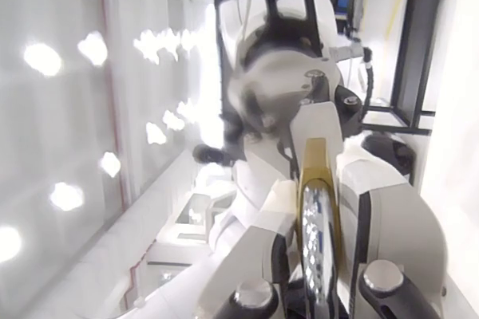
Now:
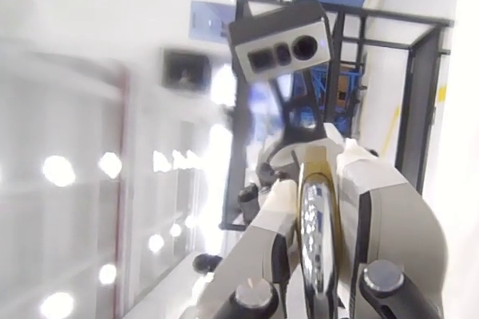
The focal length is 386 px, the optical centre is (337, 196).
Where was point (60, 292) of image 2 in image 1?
[66, 183]
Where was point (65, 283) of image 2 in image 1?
[69, 174]
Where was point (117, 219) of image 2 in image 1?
[113, 109]
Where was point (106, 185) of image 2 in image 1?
[95, 72]
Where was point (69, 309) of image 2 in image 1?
[79, 199]
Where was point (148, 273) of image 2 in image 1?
[150, 163]
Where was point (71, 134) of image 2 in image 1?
[50, 14]
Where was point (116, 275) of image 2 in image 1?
[119, 165]
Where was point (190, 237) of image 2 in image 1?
[189, 129]
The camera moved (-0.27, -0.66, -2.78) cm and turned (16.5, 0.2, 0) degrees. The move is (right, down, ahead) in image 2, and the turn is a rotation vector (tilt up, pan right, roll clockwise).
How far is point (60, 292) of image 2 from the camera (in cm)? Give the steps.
In image 1: (66, 183)
Lens distortion: too large to triangulate
Estimated depth ≈ 423.0 cm
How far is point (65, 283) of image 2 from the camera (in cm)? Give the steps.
In image 1: (69, 174)
Lens distortion: too large to triangulate
Estimated depth ≈ 428.9 cm
